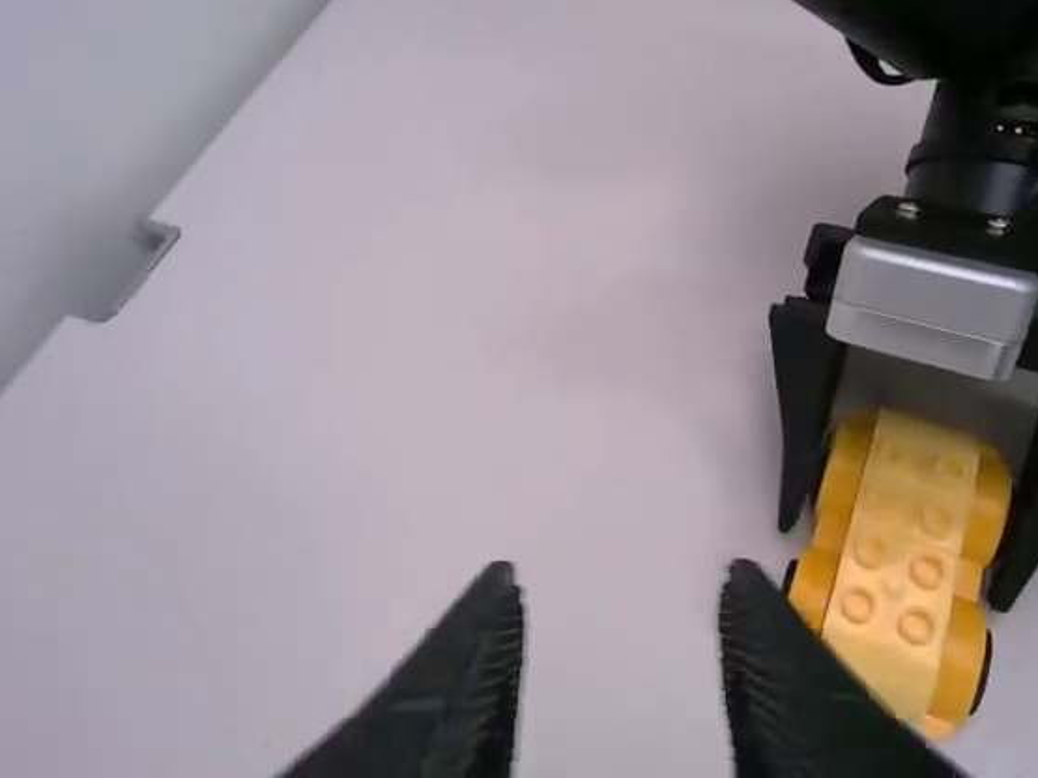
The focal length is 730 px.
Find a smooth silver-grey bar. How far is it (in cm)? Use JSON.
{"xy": [932, 313], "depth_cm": 17.3}
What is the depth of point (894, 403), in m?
0.280
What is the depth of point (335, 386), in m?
0.330
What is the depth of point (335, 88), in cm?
45.0
